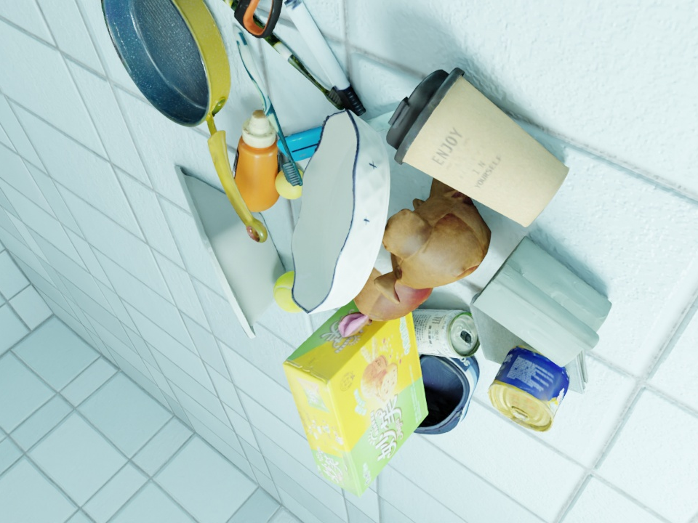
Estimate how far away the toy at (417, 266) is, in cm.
69.2
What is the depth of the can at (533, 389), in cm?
71.4
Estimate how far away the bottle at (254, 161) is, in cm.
84.0
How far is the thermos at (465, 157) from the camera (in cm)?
55.9
